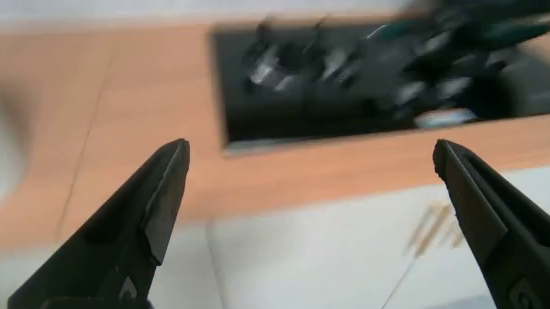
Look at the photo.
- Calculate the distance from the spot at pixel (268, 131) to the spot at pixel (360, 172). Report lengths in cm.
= 16
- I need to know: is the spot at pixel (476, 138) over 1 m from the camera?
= nope
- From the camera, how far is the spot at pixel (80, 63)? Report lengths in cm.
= 63
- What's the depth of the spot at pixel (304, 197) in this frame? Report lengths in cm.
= 45
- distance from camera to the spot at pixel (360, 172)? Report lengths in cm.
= 48
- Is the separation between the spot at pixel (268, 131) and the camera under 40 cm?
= nope
